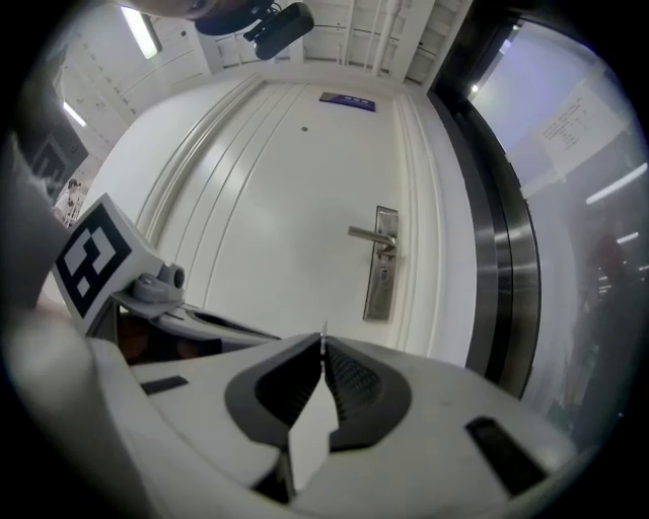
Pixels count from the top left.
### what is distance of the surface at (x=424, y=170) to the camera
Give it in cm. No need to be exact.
roughly 42 cm

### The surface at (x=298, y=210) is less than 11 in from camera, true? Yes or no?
no

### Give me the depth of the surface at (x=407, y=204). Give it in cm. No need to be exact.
roughly 41 cm

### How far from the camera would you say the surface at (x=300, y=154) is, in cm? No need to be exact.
roughly 45 cm

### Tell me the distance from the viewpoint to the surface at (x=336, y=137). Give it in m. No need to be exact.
roughly 0.48 m

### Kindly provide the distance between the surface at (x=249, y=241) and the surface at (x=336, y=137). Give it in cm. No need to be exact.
roughly 48 cm

